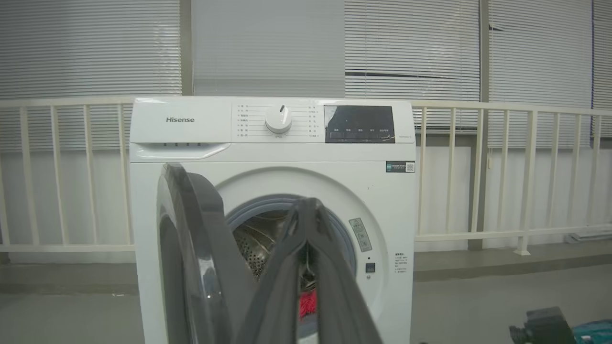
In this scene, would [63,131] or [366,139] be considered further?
[63,131]

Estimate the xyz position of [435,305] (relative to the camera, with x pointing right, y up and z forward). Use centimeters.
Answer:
(63.9, -60.2, 113.4)

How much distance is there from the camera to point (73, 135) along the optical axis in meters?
1.159

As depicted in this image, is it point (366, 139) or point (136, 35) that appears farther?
point (136, 35)

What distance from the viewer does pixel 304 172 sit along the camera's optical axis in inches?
19.14

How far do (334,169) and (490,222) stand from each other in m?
1.540

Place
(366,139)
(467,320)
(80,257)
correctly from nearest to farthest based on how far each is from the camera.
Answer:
(366,139) → (467,320) → (80,257)

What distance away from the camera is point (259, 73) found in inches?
49.90

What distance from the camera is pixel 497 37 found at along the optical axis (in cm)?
138.6

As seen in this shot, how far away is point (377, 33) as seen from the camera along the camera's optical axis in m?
1.314

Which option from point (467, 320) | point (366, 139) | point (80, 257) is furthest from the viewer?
point (80, 257)

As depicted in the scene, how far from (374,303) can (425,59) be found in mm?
1429

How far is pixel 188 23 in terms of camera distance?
3.959 feet

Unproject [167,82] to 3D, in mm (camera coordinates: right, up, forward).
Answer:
(-761, 559, 1230)

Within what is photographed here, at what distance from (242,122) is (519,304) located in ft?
4.946

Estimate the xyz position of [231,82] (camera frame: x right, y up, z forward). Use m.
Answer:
(-0.417, 0.562, 1.261)

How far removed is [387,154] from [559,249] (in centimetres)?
181.4

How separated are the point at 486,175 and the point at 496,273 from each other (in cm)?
61.0

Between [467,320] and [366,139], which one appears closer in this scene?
[366,139]

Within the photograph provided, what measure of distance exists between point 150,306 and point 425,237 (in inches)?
58.16

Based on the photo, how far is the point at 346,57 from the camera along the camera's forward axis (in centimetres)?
131.2

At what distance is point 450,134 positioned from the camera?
143.6 cm

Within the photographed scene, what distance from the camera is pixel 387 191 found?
0.493 m
